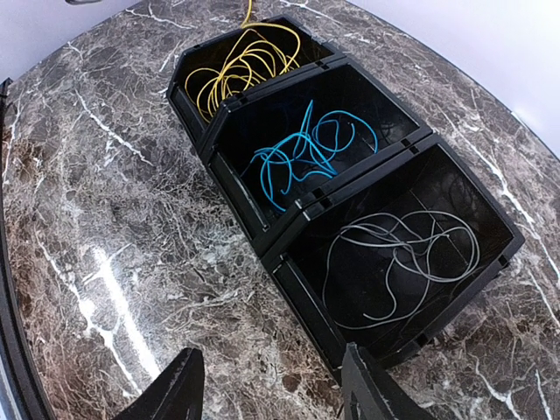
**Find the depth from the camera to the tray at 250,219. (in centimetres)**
24.7 cm

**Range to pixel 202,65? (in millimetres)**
321 mm

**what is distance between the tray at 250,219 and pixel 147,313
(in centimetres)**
13.4 cm

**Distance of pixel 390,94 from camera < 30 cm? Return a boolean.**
true

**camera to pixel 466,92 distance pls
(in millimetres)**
354 mm

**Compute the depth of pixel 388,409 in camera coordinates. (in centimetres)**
5.8 cm

